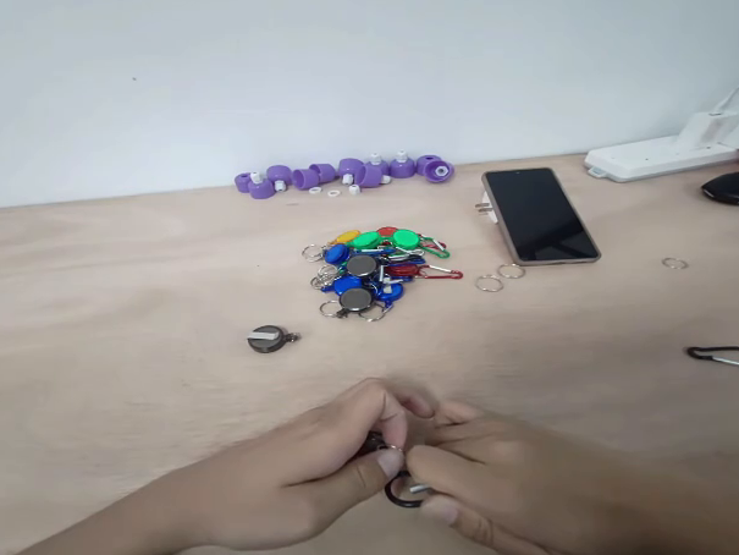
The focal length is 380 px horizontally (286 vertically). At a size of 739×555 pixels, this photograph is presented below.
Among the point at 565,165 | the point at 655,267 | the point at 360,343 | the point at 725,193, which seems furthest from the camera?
the point at 565,165

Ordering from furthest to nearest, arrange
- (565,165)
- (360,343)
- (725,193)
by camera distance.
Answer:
(565,165)
(725,193)
(360,343)

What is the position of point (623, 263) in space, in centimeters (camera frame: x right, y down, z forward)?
(24.0, -1.9, 39.3)

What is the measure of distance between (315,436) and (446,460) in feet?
0.218

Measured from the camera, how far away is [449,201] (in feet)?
1.648

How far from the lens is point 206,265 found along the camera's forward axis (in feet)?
1.382

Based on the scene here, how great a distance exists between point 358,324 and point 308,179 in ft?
1.053

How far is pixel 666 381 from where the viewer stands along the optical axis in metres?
0.302

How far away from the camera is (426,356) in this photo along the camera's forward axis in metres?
0.320

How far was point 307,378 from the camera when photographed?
0.306m

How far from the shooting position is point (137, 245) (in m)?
0.460

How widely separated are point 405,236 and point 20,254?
519 mm

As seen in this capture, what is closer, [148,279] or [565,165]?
[148,279]

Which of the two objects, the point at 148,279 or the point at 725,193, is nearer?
the point at 148,279

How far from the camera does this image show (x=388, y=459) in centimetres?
20.9

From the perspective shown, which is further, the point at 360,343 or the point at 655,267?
the point at 655,267

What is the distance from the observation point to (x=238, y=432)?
10.74 inches

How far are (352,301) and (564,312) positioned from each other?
0.182m

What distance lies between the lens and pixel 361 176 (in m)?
0.524

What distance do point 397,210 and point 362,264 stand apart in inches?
6.60

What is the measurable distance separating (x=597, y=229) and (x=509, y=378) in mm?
251

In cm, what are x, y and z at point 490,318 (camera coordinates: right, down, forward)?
(10.3, 4.6, 35.0)

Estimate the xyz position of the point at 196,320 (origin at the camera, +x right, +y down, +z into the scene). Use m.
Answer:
(-0.171, 0.056, 0.358)
